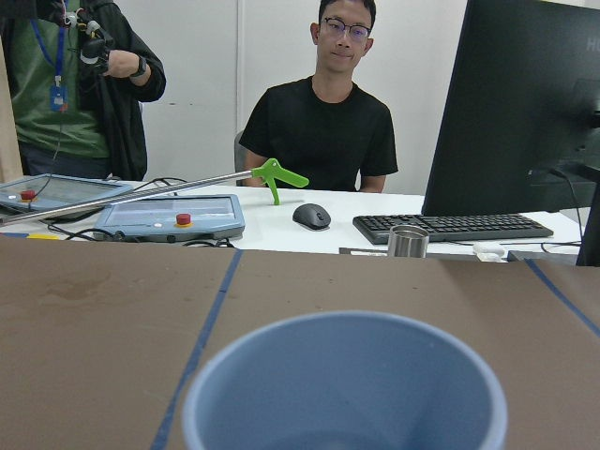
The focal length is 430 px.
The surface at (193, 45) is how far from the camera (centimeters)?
Approx. 228.1 cm
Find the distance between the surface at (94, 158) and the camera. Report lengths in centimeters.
Approx. 153.0 cm
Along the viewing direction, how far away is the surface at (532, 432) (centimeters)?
Approx. 31.7 cm
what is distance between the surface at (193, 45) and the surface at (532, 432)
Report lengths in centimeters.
Approx. 236.5 cm
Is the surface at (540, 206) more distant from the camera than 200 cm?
No
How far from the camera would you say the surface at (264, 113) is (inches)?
Approx. 51.2 in
